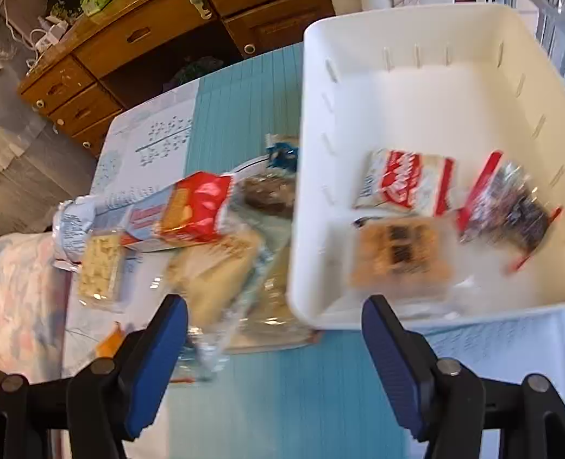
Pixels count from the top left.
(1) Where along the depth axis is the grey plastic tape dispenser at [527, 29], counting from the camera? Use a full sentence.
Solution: I can't tell, because I don't see any grey plastic tape dispenser.
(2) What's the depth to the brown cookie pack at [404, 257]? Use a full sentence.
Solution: From the lens, the brown cookie pack at [404, 257] is about 22.4 cm away.
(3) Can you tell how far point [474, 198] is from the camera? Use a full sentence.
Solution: The photo places point [474, 198] at a depth of 25.5 cm.
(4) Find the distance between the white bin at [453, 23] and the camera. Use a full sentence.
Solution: The scene depth at the white bin at [453, 23] is 28.3 cm.
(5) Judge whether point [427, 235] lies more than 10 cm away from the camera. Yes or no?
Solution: Yes
